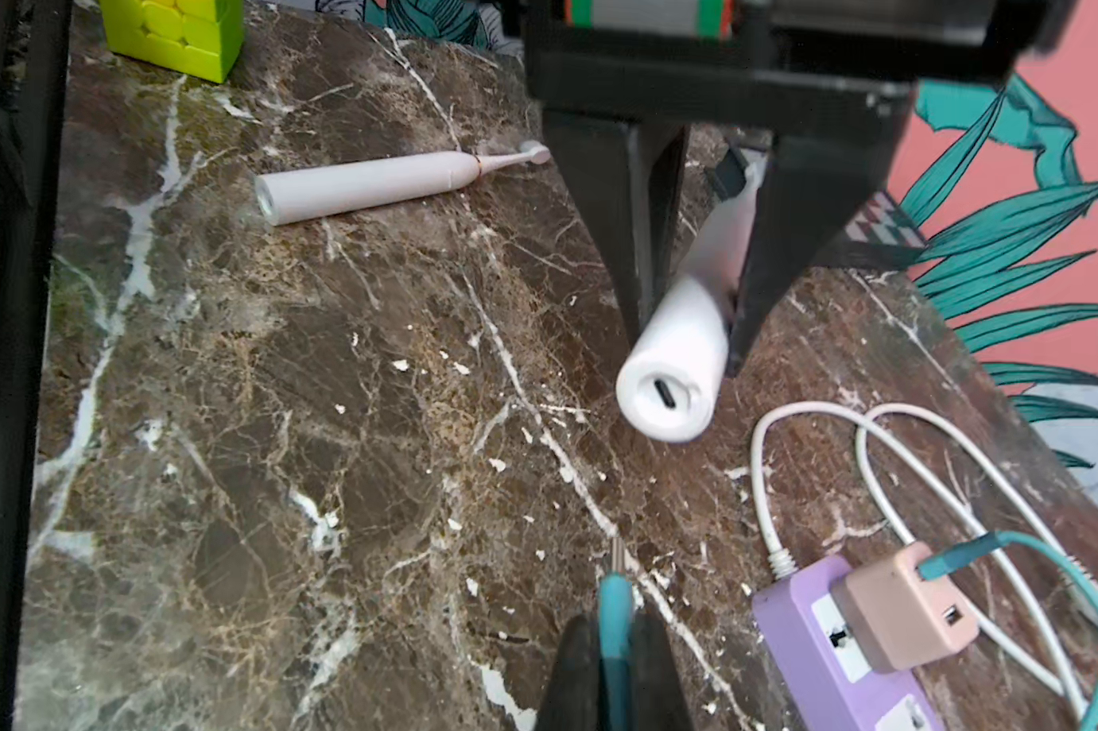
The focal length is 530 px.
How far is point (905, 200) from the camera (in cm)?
64.4
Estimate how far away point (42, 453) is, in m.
0.192
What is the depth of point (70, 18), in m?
0.313
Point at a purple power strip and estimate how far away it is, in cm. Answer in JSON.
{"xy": [843, 703], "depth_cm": 23.7}
